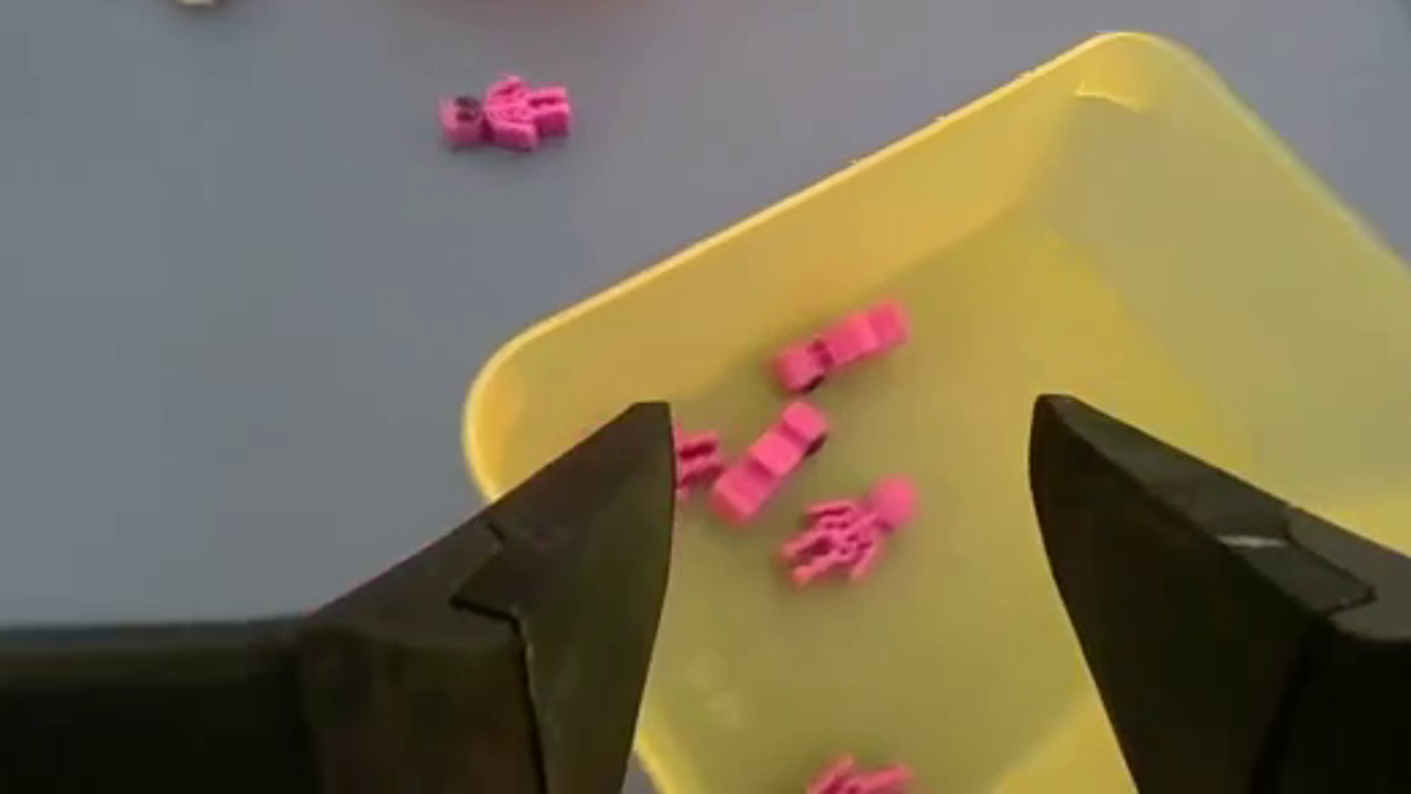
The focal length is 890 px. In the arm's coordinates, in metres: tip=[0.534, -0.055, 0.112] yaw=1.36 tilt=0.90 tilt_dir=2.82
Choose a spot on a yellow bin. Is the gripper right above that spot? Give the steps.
Yellow bin: at (1124, 262)
Where the gripper would land: (749, 623)
Gap right in the picture ≈ 0.102 m
Gap up in the picture ≈ 0.097 m
Picture right, in the arm's axes = (cos(yaw), sin(yaw)) = (cos(1.36), sin(1.36)) = (0.209, 0.978)
Picture up, in the arm's axes = (-sin(yaw), cos(yaw)) = (-0.978, 0.209)
Move = gap right × picture right + gap up × picture up = 0.102 × (0.209, 0.978) + 0.097 × (-0.978, 0.209) = (-0.074, 0.120) m
Goal = tip + move = (0.534, -0.055) + (-0.074, 0.120) = (0.460, 0.065) m
Distance to move = √((-0.074)² + 0.120²) = 0.141 m
Lined up (within 0.02 m)? 0.141 ≥ 0.02, so no
